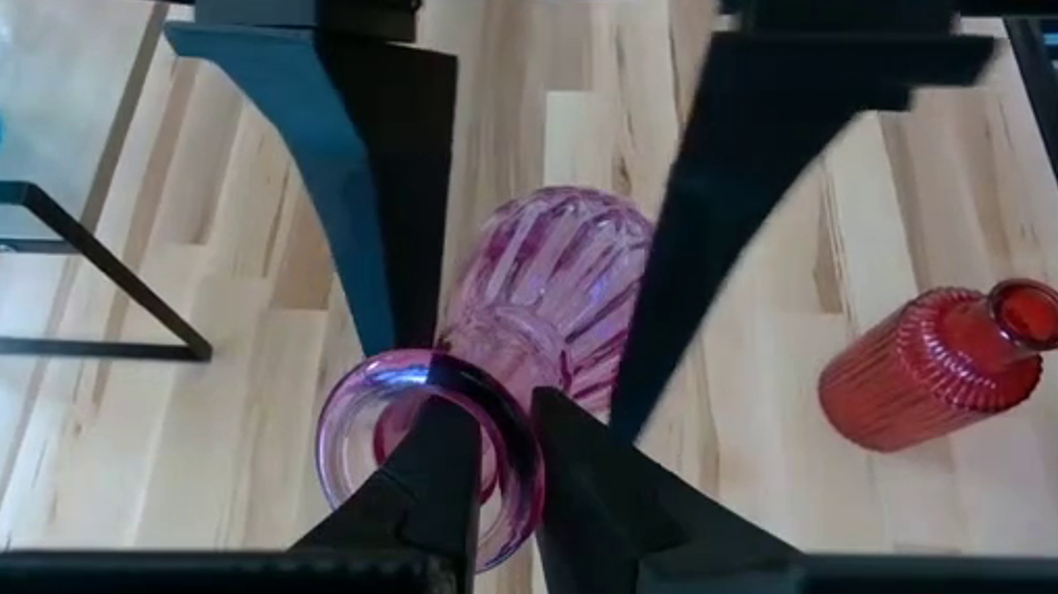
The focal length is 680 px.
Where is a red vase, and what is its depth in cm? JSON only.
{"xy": [940, 368], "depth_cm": 28.0}
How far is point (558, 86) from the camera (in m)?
0.48
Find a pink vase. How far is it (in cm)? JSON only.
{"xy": [535, 331], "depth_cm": 13.3}
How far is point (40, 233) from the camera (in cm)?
28.1
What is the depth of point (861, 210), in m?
0.42
